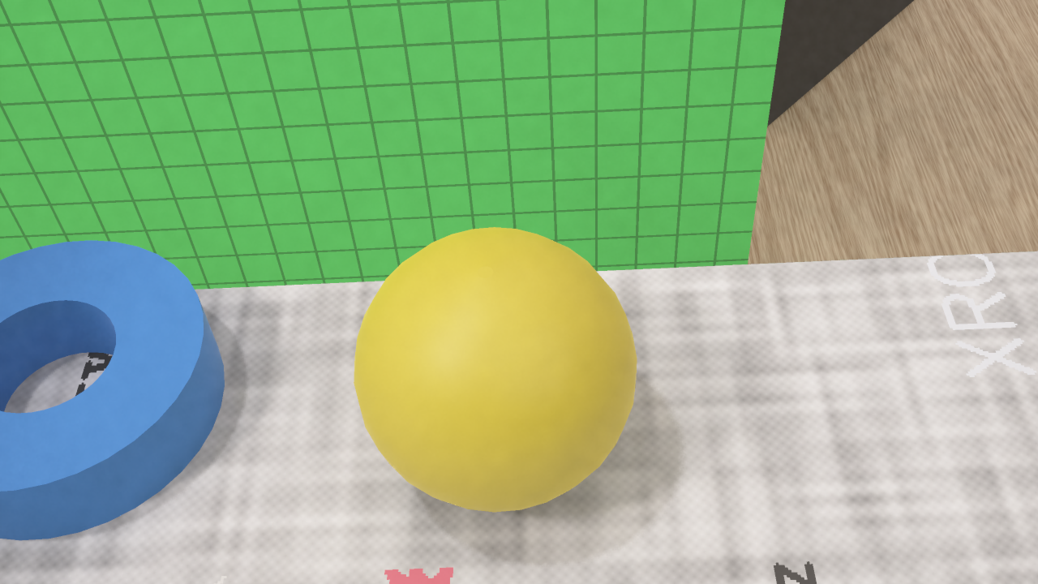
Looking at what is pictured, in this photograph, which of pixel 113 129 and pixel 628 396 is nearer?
pixel 628 396

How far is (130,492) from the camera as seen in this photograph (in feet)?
0.78

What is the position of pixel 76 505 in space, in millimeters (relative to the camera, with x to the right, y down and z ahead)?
(-92, 44, 233)

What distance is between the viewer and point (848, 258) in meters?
1.40

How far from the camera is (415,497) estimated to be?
0.791ft

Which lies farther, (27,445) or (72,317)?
(72,317)

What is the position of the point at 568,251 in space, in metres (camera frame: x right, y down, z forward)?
(0.010, -0.008, 0.219)

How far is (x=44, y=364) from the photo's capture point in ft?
0.89

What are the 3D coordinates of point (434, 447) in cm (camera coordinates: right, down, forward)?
(-1.5, 2.8, 20.4)

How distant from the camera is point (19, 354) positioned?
0.26 metres

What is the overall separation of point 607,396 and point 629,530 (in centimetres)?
3.9

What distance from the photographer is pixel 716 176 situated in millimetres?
730

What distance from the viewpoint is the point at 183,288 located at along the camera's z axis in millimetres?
260

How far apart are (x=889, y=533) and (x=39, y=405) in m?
0.19

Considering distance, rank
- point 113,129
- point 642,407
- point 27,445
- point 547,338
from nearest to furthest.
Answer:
point 547,338 → point 27,445 → point 642,407 → point 113,129

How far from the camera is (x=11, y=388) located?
0.27 metres

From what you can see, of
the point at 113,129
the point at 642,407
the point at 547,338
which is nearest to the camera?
the point at 547,338

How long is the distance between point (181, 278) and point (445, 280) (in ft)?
0.28

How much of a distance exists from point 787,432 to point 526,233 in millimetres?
76

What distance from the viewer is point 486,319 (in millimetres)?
201

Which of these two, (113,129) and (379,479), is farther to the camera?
(113,129)

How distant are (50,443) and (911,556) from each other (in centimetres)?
17.7

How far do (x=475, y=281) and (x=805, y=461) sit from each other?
88mm
